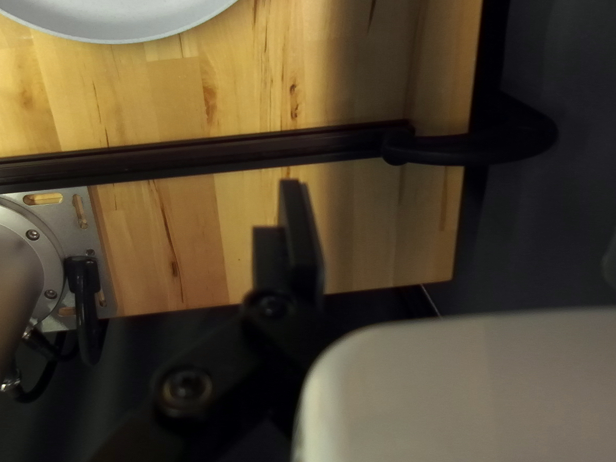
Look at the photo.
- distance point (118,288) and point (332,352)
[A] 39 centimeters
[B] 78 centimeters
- [A]
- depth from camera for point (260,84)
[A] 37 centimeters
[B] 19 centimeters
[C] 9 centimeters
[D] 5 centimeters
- [A]
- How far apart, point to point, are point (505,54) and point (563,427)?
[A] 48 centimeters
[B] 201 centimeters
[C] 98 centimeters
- [A]
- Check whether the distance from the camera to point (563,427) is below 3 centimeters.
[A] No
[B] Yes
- [A]
